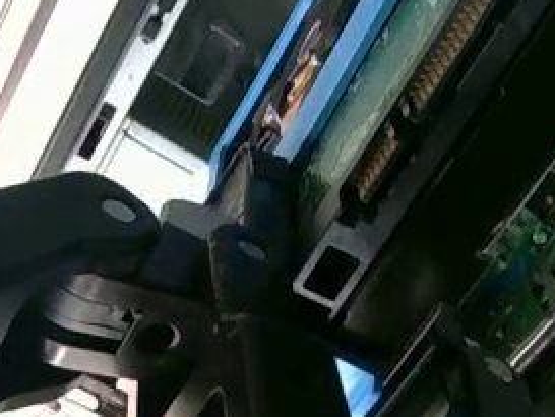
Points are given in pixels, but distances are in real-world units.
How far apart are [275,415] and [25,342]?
3.7 cm

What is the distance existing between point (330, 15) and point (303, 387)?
0.409 feet

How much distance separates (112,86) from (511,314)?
284mm

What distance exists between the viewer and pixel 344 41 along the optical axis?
165mm

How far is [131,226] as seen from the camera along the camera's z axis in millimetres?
108

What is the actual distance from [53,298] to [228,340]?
0.080 feet

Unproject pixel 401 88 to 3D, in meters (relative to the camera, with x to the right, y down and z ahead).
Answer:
(0.019, -0.019, 0.129)

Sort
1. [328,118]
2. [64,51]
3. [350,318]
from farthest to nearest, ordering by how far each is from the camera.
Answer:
[64,51] > [328,118] > [350,318]

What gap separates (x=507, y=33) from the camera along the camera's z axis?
0.12 m

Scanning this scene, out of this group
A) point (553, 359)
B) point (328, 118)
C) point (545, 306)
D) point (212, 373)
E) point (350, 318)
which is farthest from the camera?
point (553, 359)

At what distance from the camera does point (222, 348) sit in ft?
0.32

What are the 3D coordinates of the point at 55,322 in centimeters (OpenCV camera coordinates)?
(-2.9, 1.5, 10.4)

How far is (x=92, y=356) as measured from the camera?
10.6 centimetres

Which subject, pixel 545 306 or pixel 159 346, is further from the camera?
pixel 545 306

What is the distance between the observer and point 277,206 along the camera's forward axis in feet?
0.49

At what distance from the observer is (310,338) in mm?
98

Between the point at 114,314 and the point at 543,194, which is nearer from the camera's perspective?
the point at 114,314

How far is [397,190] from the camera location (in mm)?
127

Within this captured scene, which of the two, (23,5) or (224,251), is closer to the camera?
(224,251)

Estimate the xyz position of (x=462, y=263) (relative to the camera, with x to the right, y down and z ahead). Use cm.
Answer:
(3.0, 0.9, 13.1)

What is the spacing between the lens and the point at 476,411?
10.9 centimetres
